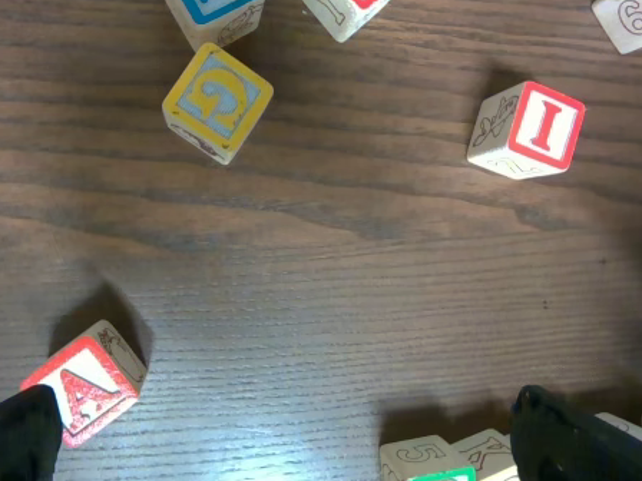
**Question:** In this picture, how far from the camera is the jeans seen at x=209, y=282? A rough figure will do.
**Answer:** The camera can't see the jeans from here.

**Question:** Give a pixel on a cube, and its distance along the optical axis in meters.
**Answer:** x=85, y=384, 0.15 meters

